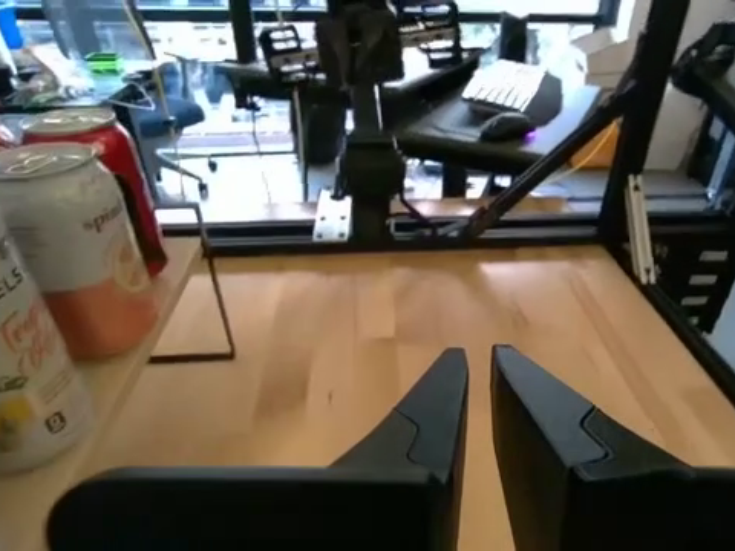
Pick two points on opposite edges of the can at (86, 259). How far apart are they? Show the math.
Real size: about 12.9 cm
Edge pixels: (35, 146), (127, 349)
Size in the image = sqrt((127 - 35)^2 + (349 - 146)^2) = 223 px
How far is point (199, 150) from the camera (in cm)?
329.4
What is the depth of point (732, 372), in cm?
52.3
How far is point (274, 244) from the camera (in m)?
0.701
